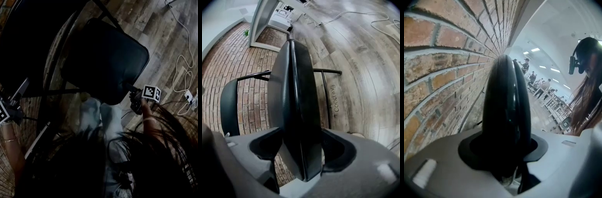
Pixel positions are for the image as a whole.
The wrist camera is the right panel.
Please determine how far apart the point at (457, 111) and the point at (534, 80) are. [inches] 183.4 inches
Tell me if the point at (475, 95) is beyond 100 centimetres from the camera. no
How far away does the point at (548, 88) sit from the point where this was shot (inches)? 128.3 inches
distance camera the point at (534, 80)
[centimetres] 388.3 centimetres
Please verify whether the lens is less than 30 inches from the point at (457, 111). yes
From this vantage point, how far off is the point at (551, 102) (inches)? 123.6 inches
